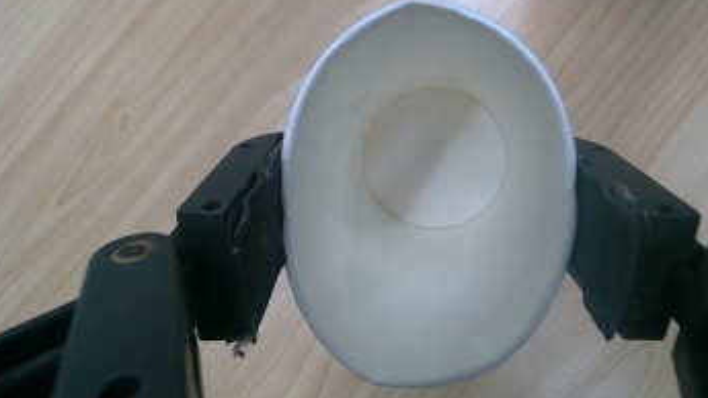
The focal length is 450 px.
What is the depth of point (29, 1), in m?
0.277
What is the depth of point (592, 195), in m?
0.086
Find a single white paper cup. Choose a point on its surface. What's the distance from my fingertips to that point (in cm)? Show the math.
Where the fingertips would meet: at (429, 180), depth ≈ 11.2 cm
Single white paper cup: at (427, 204), depth ≈ 12.8 cm
Ahead = object depth − fingertip depth = 12.8 − 11.2 = 1.6 cm
Right of the fingertips ≈ 0.1 cm
Down from the fingertips ≈ 0.7 cm
Distance = √(ahead² + right² + down²) = √(1.6² + 0.1² + 0.7²) = 1.7 cm
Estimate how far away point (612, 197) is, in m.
0.079
